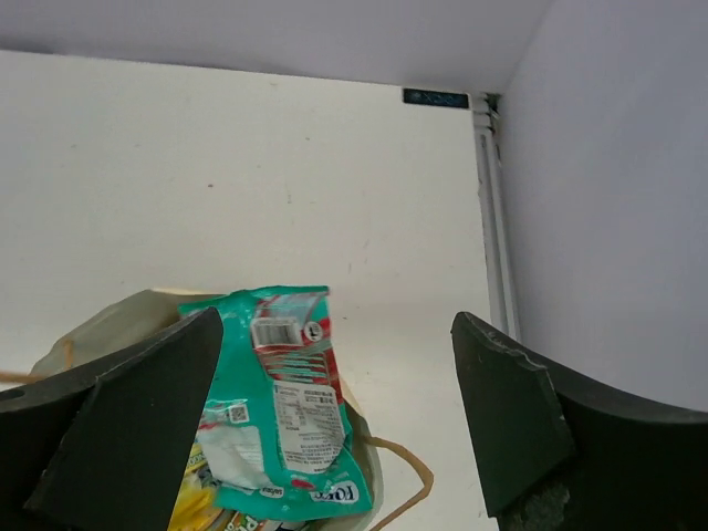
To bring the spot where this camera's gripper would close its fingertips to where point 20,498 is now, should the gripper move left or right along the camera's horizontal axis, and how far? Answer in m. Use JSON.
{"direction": "left", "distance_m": 0.043}

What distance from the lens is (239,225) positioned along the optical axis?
58.9 centimetres

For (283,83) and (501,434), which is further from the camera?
(283,83)

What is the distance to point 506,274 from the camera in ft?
1.995

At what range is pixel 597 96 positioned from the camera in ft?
1.524

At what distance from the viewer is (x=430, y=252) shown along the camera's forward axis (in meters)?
0.598

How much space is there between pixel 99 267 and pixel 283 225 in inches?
9.52

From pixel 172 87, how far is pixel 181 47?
0.064m

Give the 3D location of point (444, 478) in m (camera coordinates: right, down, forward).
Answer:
(0.103, 0.236, 0.492)

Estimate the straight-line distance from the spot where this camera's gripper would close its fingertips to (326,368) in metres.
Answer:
0.105

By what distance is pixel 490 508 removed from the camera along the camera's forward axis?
0.111 metres

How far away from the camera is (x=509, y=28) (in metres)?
0.614

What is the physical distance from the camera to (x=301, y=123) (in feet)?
2.172

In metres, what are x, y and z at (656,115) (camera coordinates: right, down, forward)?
(0.268, -0.139, 0.380)

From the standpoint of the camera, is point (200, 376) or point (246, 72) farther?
point (246, 72)

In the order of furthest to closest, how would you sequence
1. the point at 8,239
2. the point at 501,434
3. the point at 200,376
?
the point at 8,239
the point at 200,376
the point at 501,434

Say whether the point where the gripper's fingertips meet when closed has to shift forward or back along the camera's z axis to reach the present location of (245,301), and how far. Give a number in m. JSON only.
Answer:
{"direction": "forward", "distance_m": 0.121}

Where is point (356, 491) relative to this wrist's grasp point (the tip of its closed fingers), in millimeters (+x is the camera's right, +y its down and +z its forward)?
(8, 116, 111)

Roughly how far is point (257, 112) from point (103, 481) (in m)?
0.657

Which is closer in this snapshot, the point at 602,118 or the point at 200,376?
the point at 200,376

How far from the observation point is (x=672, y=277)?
35.4cm

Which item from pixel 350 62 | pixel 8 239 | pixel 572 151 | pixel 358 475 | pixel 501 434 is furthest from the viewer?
pixel 350 62

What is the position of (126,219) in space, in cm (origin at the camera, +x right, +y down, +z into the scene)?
(-30.6, -7.1, 57.9)

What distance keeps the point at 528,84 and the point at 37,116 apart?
72.0 centimetres

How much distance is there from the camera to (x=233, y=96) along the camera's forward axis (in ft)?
2.199

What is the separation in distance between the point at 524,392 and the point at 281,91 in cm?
68.6

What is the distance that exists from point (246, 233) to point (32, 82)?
0.420 m
